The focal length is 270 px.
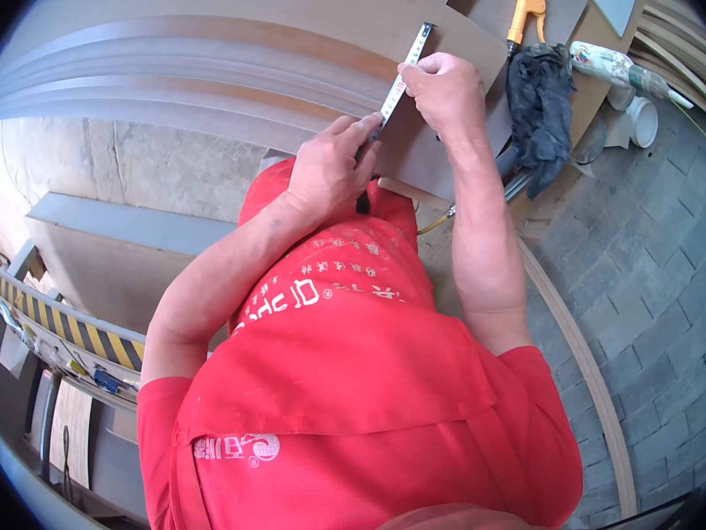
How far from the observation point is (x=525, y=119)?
308 mm

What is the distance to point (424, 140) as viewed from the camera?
1.294 ft

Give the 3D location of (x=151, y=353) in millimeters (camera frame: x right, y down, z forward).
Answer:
(-231, 102, 236)

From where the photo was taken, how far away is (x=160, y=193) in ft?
4.338

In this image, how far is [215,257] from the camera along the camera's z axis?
281 mm

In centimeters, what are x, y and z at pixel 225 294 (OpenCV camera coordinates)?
(-14.5, 3.4, 28.4)

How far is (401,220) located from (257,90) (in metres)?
0.320

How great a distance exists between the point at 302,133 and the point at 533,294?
78.77 inches

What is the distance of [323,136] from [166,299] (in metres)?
0.265

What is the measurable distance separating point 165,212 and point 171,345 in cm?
160.4

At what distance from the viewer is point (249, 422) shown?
0.155 meters

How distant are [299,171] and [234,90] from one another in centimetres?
15.6

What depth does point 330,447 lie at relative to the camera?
0.149 metres

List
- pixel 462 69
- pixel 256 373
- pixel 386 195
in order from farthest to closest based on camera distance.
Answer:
pixel 386 195, pixel 462 69, pixel 256 373

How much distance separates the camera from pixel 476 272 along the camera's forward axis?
31.2 centimetres

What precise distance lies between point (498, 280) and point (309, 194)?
249 mm

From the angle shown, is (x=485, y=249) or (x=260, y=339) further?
(x=485, y=249)

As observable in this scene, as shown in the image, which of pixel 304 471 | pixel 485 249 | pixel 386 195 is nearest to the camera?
pixel 304 471

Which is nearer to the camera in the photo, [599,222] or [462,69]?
[462,69]

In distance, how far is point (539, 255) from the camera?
1.690m

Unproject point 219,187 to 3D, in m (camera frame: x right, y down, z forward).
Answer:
(-0.742, -0.423, 1.336)

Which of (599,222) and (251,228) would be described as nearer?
(251,228)

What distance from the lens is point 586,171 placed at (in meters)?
0.840
